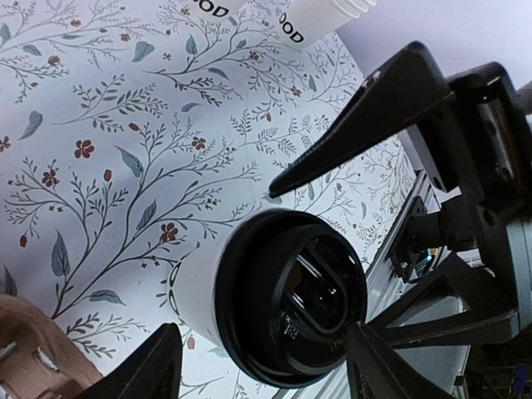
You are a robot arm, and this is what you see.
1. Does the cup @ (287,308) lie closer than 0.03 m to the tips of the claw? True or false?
true
